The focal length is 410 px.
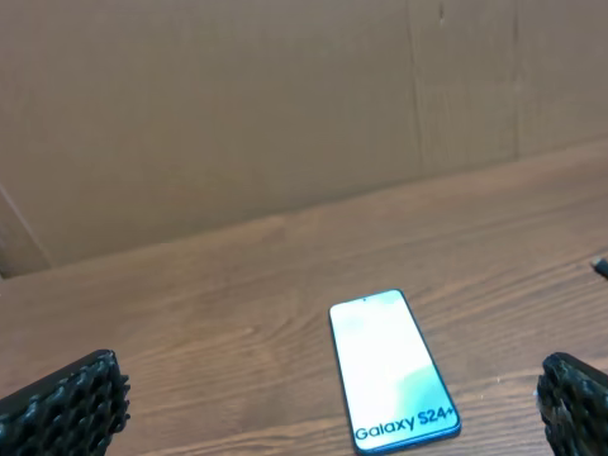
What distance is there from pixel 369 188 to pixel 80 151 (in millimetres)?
449

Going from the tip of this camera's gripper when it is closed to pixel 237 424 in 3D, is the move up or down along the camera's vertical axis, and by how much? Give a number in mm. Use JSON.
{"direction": "down", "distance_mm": 123}

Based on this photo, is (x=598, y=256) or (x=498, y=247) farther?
(x=498, y=247)

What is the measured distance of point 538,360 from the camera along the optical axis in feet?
1.01

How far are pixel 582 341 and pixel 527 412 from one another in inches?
3.25

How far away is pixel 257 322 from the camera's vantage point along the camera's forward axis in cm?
43.5

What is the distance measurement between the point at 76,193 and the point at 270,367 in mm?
493

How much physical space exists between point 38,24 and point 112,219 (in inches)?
11.61

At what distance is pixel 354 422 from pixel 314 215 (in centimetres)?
35.7

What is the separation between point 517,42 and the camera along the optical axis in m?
0.55

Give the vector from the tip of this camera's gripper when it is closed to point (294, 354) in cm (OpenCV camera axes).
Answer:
(-1.2, 8.2, 28.6)

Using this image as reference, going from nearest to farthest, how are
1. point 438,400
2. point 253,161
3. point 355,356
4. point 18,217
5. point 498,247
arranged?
1. point 438,400
2. point 355,356
3. point 498,247
4. point 253,161
5. point 18,217

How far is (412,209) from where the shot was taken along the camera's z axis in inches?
22.13

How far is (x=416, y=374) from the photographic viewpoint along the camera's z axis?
12.50 inches

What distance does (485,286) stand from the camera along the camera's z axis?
1.286ft

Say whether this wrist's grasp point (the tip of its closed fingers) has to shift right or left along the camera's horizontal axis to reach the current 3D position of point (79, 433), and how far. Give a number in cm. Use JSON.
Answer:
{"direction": "left", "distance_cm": 4.9}

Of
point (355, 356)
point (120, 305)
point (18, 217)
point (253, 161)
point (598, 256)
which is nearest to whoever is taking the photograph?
point (355, 356)

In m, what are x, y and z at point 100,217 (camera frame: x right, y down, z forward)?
(-0.339, -0.018, 0.703)

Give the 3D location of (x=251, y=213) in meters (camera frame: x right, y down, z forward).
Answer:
(-0.085, -0.024, 0.678)

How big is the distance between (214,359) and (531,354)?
0.28 metres

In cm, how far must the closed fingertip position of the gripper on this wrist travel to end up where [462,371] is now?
26.5

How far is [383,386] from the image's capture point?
316mm

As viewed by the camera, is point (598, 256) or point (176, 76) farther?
point (176, 76)

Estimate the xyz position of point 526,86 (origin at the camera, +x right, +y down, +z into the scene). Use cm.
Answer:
(31.9, -20.3, 57.3)

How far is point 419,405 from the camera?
0.963 ft

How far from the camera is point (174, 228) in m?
0.70
